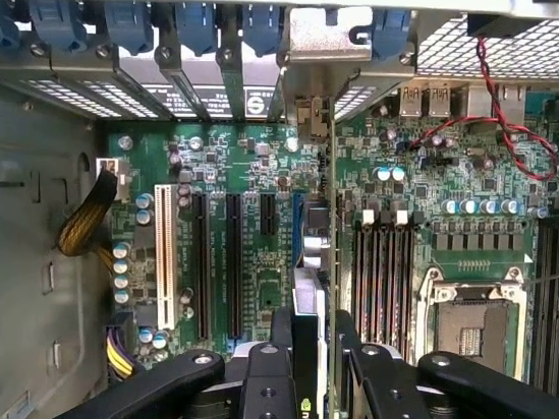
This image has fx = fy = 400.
Input: Compute the depth of the surface at column 250, row 194 in camera coordinates. Tell me briefly.
Output: 0.249 m, roughly.
Input: For this image, determine the depth of the blue slot clips located at column 199, row 22. Tell me briefly.
Output: Approximately 0.121 m.
Input: How much distance separates the camera from the empty CPU socket located at column 473, row 327? Tell me briefly.
Output: The depth is 0.263 m.
Input: the camera and the surface at column 545, row 7 less than 0.22 m apart?
Output: Yes
Input: Verify: the surface at column 168, row 262 has smaller depth from the camera than the surface at column 17, row 310.
Output: No
